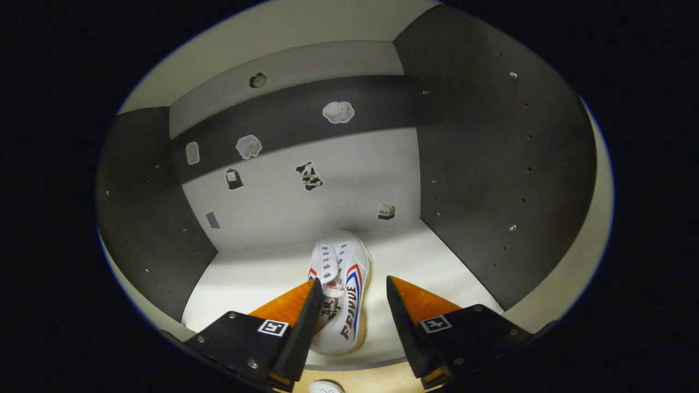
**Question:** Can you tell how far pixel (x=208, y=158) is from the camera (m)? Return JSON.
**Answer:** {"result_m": 0.245}

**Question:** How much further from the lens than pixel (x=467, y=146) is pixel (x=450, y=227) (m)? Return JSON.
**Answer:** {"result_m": 0.085}

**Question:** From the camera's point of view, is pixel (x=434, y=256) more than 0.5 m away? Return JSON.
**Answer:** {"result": false}

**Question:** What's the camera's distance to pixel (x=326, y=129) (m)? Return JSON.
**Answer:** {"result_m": 0.259}

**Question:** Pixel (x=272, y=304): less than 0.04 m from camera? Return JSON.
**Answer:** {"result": false}

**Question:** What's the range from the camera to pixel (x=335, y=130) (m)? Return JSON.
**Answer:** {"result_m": 0.262}

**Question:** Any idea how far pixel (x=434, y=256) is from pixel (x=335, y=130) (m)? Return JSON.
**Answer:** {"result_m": 0.284}

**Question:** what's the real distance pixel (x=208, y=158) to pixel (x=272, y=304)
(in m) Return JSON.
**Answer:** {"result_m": 0.321}

